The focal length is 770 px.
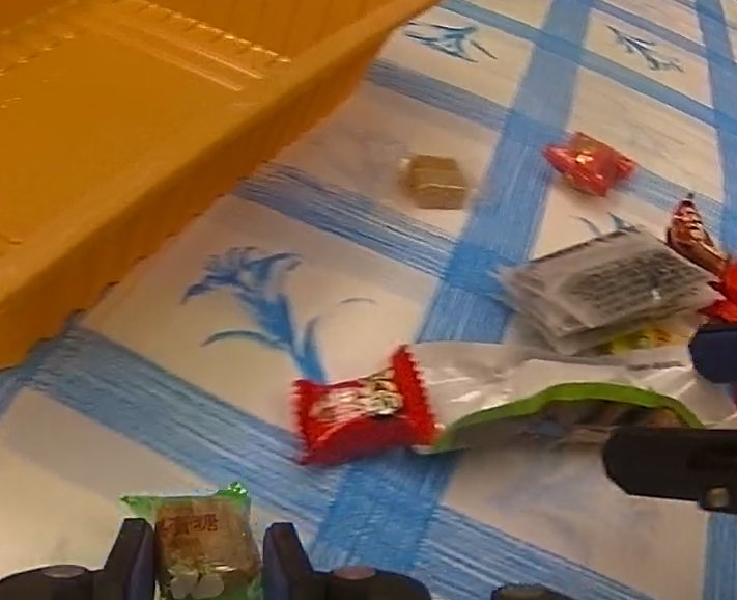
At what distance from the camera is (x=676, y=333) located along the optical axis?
0.886 feet

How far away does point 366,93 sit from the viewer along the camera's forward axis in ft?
1.145

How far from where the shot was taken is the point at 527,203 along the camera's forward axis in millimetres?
319

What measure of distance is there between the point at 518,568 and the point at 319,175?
16.8 centimetres

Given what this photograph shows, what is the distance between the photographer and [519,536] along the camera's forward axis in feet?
0.688

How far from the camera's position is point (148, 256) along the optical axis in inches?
9.83

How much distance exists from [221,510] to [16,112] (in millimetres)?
224

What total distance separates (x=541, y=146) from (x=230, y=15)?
161 mm

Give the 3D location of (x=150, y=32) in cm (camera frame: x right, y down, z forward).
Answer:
(-10.2, -13.3, 35.3)

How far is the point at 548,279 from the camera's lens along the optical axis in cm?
25.4

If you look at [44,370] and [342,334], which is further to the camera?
[342,334]

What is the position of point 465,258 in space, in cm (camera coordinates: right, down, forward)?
(3.6, -1.5, 28.5)

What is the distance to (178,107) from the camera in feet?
1.032

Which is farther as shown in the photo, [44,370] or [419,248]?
[419,248]

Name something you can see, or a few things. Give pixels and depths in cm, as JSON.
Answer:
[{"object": "green-wrapped candy", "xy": [199, 563], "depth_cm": 13.0}]

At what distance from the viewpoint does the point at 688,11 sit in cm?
56.6

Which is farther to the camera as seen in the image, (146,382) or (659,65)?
(659,65)

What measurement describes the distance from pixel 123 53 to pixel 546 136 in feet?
0.662
